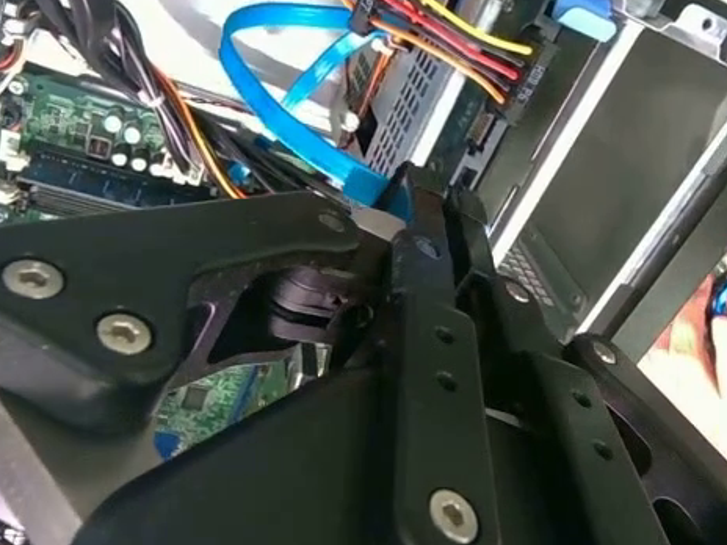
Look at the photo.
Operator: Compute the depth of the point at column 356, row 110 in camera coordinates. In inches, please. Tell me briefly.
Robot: The point at column 356, row 110 has a depth from the camera of 10 inches.
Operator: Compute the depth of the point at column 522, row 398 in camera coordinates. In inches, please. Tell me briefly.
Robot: The point at column 522, row 398 has a depth from the camera of 4 inches.
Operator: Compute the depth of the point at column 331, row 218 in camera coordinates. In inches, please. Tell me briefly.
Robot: The point at column 331, row 218 has a depth from the camera of 4 inches.
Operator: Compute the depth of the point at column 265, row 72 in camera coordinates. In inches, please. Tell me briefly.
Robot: The point at column 265, row 72 has a depth from the camera of 13 inches.
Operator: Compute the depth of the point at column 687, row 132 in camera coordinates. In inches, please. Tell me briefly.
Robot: The point at column 687, row 132 has a depth from the camera of 8 inches.
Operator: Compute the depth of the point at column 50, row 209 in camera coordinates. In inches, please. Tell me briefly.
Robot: The point at column 50, row 209 has a depth from the camera of 13 inches.
